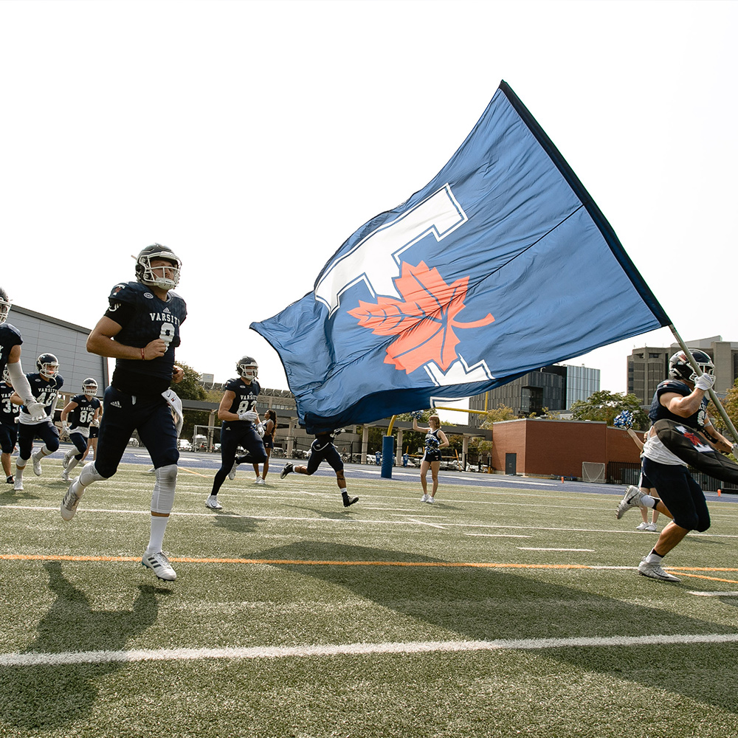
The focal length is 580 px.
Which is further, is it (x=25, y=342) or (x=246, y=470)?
(x=25, y=342)

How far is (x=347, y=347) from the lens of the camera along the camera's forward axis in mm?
6855

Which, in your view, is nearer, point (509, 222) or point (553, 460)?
point (509, 222)

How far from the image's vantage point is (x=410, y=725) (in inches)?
87.0

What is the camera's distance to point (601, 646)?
10.8 ft

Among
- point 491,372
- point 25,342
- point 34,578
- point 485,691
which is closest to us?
point 485,691

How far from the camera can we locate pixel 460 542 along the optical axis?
6977 millimetres

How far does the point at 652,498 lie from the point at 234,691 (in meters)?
7.51

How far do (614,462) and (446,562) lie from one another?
49315 mm

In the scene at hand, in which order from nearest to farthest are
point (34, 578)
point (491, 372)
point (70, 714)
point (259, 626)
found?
point (70, 714) → point (259, 626) → point (34, 578) → point (491, 372)

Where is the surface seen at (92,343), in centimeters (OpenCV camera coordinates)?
(-206, -19, 436)

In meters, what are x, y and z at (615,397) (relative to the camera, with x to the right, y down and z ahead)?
(27.12, 3.12, 64.12)

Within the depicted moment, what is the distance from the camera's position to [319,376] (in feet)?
23.6

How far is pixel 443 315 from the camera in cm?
623

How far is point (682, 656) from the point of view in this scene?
3.23 meters

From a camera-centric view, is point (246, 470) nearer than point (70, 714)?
No

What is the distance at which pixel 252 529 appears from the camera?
661 cm

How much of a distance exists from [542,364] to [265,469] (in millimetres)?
9795

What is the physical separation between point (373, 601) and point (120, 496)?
595 cm

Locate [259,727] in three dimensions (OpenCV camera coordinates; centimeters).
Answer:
(-40, 130, 212)

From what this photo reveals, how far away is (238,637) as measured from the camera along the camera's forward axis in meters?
3.03

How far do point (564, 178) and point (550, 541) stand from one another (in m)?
4.52

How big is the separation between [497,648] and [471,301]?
12.1ft
